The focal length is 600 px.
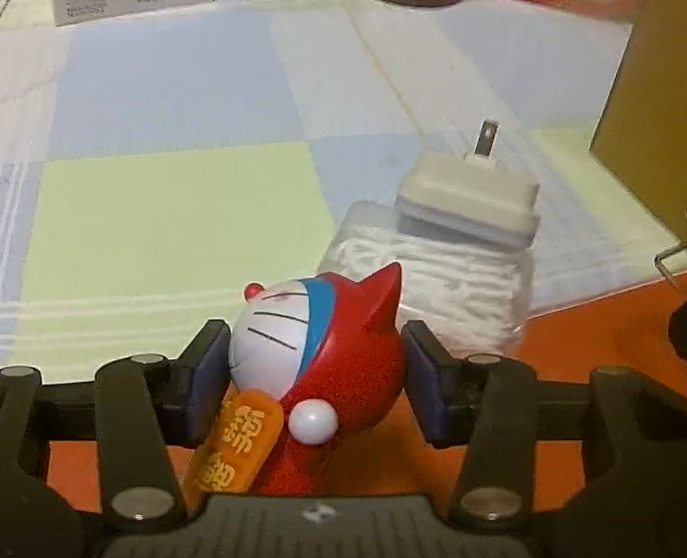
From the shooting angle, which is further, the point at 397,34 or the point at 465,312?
the point at 397,34

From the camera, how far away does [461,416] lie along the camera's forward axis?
0.105 metres

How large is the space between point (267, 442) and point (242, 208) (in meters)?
0.179

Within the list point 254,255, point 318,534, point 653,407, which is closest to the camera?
point 318,534

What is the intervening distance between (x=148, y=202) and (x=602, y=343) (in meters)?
0.226

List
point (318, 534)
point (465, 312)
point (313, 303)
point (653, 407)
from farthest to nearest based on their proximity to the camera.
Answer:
point (465, 312)
point (313, 303)
point (653, 407)
point (318, 534)

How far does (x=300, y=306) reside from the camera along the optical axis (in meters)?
0.133

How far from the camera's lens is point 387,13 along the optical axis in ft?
1.479

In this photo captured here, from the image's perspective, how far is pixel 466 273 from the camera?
0.778ft

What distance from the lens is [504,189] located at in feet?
0.792

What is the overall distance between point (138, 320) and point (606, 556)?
0.211m

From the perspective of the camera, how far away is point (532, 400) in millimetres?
91

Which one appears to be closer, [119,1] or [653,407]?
[653,407]

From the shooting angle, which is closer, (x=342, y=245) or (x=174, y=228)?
(x=342, y=245)

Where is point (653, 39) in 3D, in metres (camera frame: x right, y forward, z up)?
(0.174, 0.277, 0.125)

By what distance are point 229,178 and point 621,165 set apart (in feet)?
0.763

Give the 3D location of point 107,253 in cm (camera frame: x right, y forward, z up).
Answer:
(-10.5, 25.2, 0.9)

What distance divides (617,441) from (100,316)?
0.208 metres

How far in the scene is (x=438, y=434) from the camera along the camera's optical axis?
108 millimetres

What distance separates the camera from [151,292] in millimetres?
242

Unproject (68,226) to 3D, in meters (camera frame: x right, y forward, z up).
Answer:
(-0.129, 0.258, 0.022)

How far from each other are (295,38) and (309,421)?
347mm

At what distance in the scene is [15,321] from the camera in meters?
0.220
